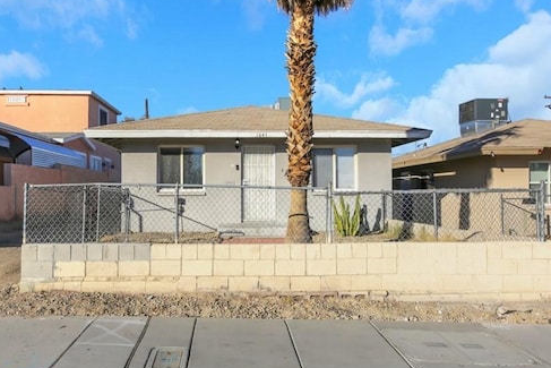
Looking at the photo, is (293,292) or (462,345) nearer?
(462,345)

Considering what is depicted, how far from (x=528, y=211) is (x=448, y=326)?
669 cm

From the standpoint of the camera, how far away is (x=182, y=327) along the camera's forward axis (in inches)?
215

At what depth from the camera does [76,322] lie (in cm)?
550

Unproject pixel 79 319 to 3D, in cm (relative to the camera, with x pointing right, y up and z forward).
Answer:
(-243, -168, 558)

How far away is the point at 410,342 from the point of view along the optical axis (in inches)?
210

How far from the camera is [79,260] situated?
6344 millimetres

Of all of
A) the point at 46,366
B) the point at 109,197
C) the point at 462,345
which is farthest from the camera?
the point at 109,197

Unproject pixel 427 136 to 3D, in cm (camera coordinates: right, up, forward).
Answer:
(398, 125, 1257)

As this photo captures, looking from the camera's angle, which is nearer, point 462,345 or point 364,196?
point 462,345

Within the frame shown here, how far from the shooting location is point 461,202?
1329 centimetres

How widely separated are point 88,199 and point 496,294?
10777 mm

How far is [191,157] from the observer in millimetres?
12559

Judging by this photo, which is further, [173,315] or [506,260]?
[506,260]

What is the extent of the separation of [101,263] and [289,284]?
2671 mm

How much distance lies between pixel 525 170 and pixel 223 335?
11.9m

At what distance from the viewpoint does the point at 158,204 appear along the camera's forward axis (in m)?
12.1

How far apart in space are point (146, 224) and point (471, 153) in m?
9.40

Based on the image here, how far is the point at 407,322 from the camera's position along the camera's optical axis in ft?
20.0

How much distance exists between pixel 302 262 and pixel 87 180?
17235mm

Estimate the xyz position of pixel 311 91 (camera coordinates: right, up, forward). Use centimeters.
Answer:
(65, 168, 851)

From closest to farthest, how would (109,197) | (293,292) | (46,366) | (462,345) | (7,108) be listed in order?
(46,366), (462,345), (293,292), (109,197), (7,108)

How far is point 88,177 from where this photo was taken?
21.2m
